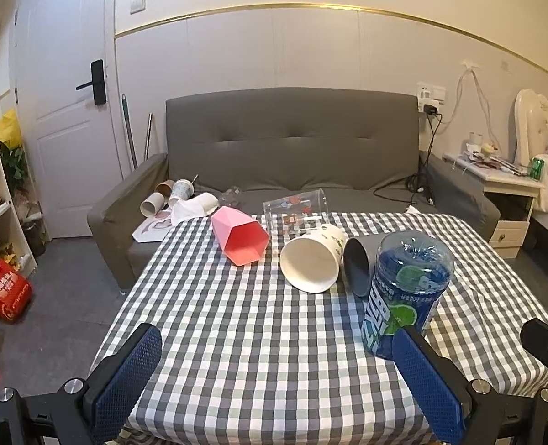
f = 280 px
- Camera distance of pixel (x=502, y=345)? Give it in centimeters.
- Estimated at 21.7 cm.
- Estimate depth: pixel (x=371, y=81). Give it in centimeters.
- It's 115.4 cm away.
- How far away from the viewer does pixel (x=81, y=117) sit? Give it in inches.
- Roughly 48.9 in from the viewpoint.
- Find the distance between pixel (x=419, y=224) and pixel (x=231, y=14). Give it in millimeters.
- Close to 1210 mm.
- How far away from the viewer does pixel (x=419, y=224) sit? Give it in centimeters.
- Roughly 47.3 cm.
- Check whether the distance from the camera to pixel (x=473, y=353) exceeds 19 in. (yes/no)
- No
